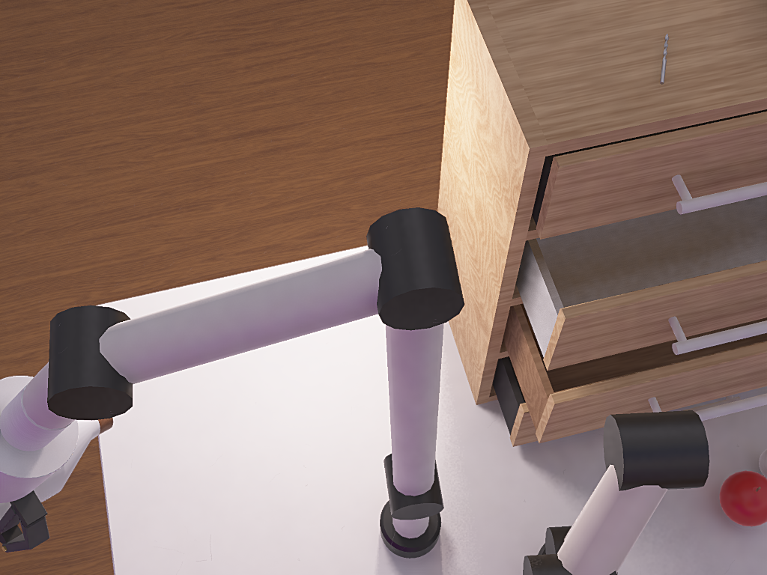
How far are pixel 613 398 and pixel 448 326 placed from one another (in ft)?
1.094

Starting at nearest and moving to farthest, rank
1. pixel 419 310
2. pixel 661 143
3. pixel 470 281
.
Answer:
pixel 419 310 → pixel 661 143 → pixel 470 281

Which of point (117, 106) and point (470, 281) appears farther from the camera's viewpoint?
point (117, 106)

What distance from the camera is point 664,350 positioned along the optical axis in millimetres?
1073

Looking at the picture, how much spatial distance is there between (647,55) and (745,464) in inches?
23.06

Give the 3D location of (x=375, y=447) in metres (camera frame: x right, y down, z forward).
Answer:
(-0.010, 0.195, 1.169)

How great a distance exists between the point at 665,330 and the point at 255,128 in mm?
1833

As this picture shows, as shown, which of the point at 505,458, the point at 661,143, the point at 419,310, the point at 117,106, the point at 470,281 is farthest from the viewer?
the point at 117,106

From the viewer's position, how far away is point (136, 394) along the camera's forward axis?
3.951 feet

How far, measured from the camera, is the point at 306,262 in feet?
4.266

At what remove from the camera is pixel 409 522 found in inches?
40.29

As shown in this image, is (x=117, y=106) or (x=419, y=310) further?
(x=117, y=106)

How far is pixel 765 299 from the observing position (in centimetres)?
91.2

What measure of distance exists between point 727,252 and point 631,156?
277mm

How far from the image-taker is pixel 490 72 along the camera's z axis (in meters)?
0.808

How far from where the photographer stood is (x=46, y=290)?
7.644 ft

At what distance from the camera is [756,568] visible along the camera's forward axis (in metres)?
1.095

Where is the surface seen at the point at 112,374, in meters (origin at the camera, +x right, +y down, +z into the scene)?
(-0.171, 0.055, 0.605)

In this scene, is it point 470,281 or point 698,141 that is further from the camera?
point 470,281

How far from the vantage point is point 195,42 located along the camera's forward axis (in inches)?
107.60

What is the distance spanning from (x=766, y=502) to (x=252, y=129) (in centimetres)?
181.7

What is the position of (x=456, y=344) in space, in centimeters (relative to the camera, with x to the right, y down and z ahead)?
(9.4, 7.3, 123.4)

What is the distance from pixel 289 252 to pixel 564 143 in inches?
65.71
